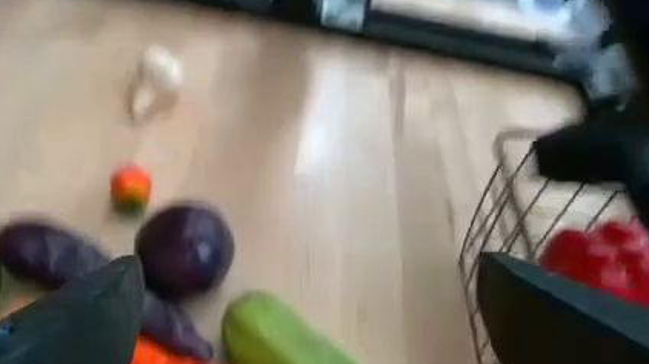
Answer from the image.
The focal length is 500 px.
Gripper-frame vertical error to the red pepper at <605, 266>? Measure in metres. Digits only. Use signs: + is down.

0.113

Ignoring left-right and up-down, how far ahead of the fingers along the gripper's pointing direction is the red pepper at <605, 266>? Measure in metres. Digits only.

0.218

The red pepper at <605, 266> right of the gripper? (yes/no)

yes

